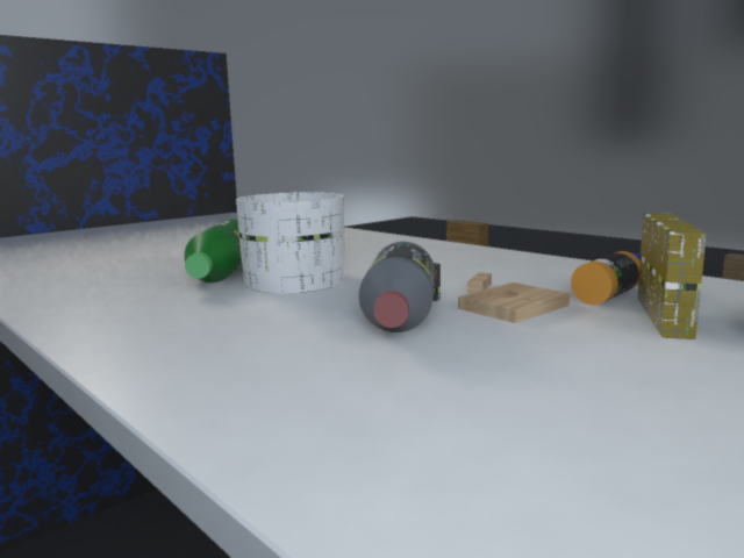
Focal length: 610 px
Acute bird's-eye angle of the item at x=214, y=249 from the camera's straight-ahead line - 1°
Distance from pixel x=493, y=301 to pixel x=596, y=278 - 12 centimeters
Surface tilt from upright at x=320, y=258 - 2°
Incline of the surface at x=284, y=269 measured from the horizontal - 88°
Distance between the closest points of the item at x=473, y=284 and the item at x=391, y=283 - 6 centimeters
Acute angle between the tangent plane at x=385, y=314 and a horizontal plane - 90°
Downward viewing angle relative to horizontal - 13°
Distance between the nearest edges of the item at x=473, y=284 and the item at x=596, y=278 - 10 centimeters
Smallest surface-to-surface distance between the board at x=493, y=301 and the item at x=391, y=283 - 3 centimeters
